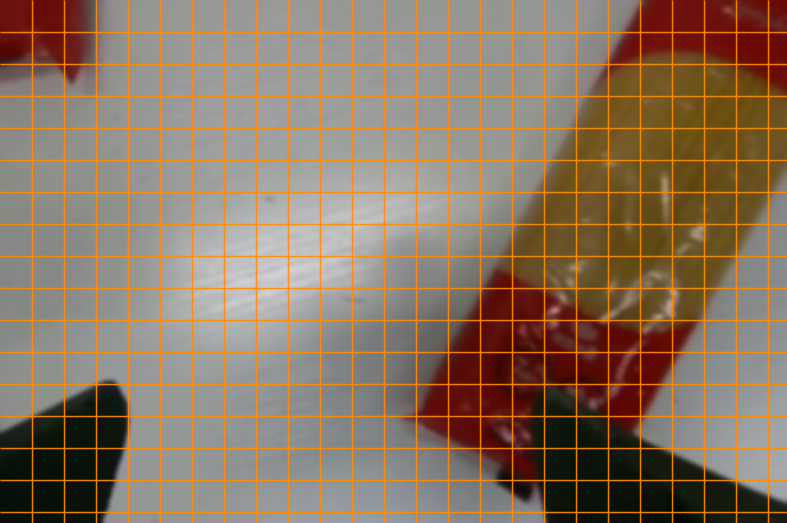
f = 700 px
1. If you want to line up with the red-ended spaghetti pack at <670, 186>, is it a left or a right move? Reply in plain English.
right
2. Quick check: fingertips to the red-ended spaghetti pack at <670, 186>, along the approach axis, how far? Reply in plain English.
Approx. 126 millimeters.
